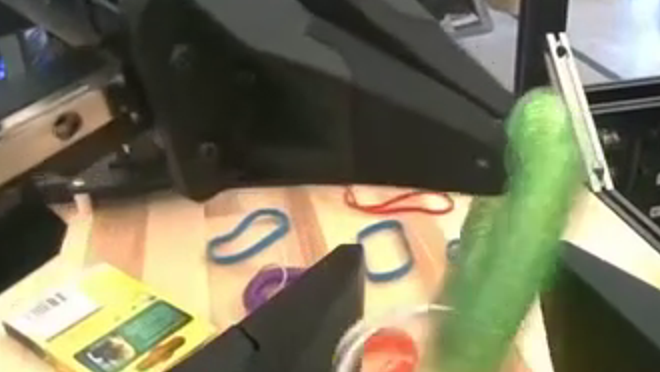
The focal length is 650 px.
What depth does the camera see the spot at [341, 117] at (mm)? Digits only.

130

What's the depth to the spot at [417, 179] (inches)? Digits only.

5.1

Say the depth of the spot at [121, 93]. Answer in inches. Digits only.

5.6

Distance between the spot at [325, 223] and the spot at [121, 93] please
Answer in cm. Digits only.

37.9

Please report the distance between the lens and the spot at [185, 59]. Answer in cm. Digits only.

13.3

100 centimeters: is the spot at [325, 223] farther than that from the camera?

No.

